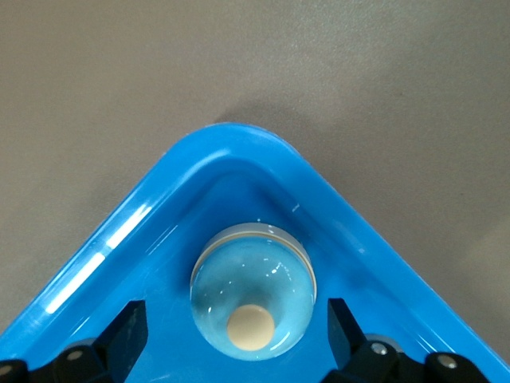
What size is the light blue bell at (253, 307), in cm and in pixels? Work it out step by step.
Real size ≈ 6.2 cm
Edges: (253, 223), (253, 360)
Size in pixels = 360 − 223 = 137 px
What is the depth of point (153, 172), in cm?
12.5
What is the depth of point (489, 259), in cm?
16.4
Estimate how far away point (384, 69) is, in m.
0.147
